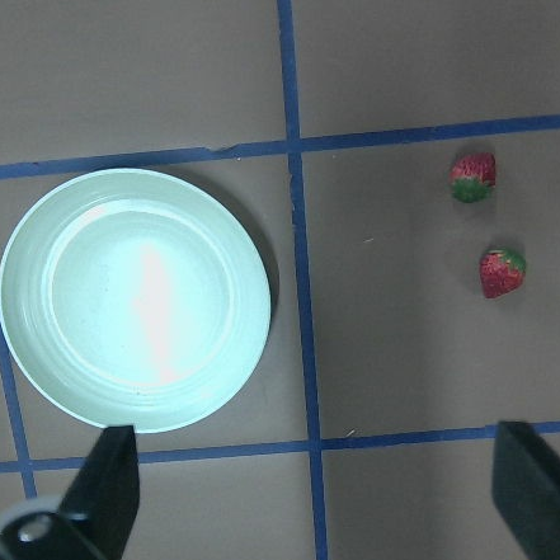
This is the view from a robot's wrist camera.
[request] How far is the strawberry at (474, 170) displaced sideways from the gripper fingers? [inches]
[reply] Roughly 4.7 inches right.
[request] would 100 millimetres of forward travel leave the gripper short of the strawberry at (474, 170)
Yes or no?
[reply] Yes.
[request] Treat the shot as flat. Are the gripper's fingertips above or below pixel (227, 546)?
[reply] The gripper's fingertips appear above pixel (227, 546) in the shot.
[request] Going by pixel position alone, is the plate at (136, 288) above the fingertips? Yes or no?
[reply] Yes.
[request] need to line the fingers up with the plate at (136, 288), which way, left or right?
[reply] Left, no doubt.
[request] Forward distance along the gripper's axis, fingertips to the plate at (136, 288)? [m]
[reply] Approx. 0.286 metres.
